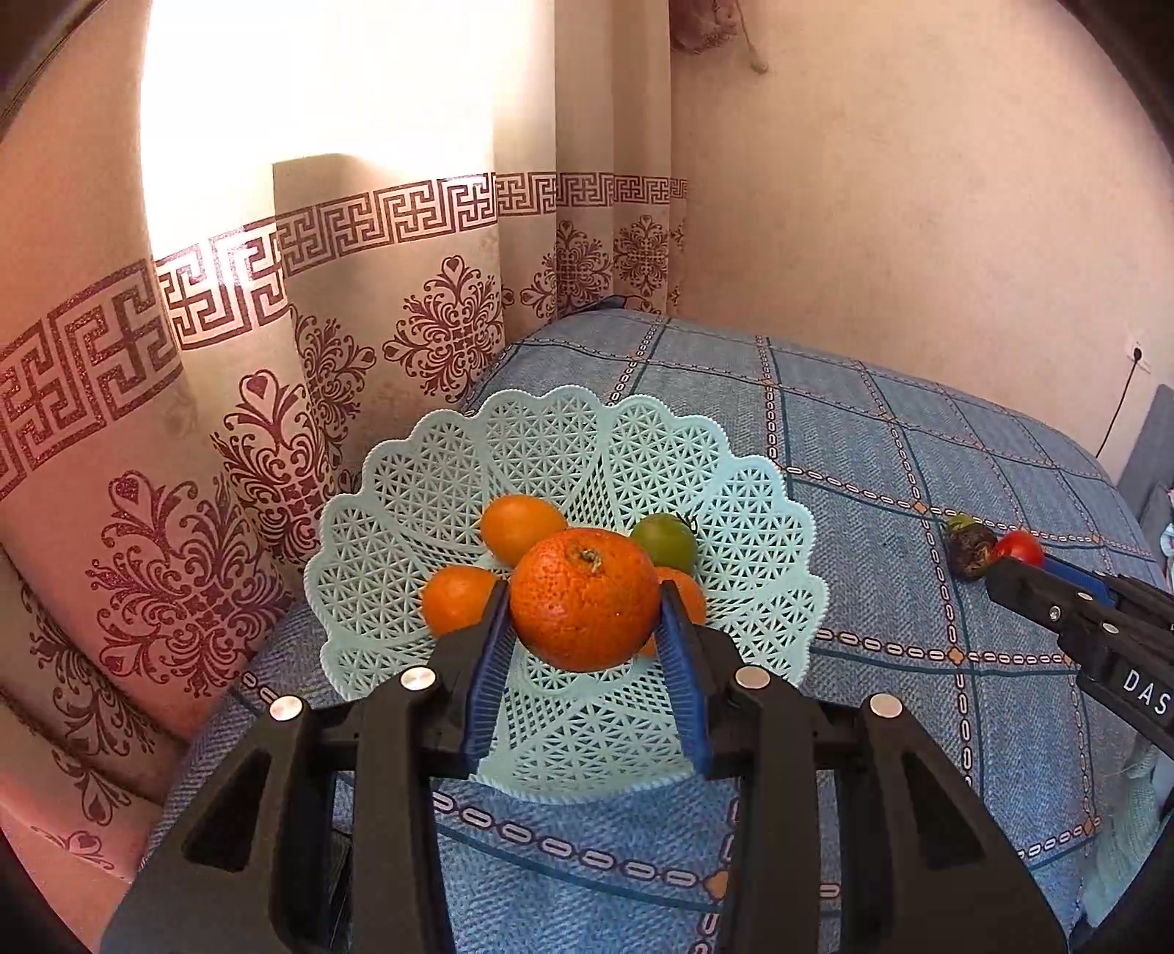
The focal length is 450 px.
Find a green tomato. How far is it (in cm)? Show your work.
Location: (666, 538)
Edges: (631, 532), (696, 547)
Size in the image = √((696 − 631)² + (547 − 532)²) = 67 px
True size ≈ 3.2 cm
Depth = focal length × true size ÷ size in the image = 450 × 3.2 ÷ 67 = 21.5 cm
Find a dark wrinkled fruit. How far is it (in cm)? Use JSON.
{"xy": [968, 544], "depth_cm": 20.5}
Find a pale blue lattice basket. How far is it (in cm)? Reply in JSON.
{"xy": [572, 737], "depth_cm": 15.0}
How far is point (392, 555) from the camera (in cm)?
20.2
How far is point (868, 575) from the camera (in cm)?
22.4
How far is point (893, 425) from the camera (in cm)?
34.9
